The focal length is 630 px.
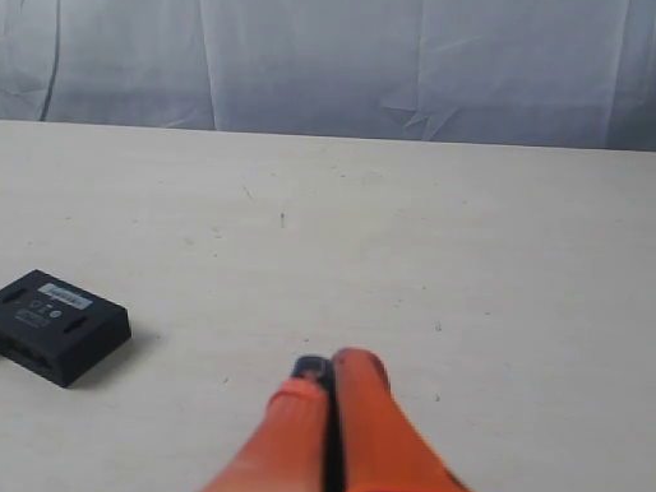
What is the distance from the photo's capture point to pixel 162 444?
0.339 meters

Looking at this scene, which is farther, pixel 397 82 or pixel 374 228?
pixel 397 82

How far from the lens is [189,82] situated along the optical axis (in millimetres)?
752

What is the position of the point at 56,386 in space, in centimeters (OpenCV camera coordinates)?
(-15.7, 8.2, 37.2)

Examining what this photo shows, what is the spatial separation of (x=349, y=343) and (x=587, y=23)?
18.42 inches

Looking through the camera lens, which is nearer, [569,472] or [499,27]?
[569,472]

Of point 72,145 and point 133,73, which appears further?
point 133,73

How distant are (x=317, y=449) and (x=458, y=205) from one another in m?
0.493

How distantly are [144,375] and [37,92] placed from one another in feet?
1.805

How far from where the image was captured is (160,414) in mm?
356

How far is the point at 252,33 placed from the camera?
2.328ft

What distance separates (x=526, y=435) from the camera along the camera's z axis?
0.348 metres

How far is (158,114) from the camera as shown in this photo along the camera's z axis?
78.1 centimetres

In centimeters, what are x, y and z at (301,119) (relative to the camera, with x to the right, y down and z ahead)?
(-3.2, -15.4, 76.0)

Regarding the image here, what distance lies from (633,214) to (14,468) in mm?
502

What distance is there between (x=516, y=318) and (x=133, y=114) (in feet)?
1.830

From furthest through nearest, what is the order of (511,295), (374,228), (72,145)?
(72,145)
(374,228)
(511,295)

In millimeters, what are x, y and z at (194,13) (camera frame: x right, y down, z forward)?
(-149, -261, 705)

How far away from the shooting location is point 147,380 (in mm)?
377

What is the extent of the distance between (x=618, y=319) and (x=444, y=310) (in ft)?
0.386

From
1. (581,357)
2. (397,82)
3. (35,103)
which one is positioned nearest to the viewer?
(581,357)

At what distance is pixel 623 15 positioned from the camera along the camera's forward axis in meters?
0.650

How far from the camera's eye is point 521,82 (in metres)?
0.703
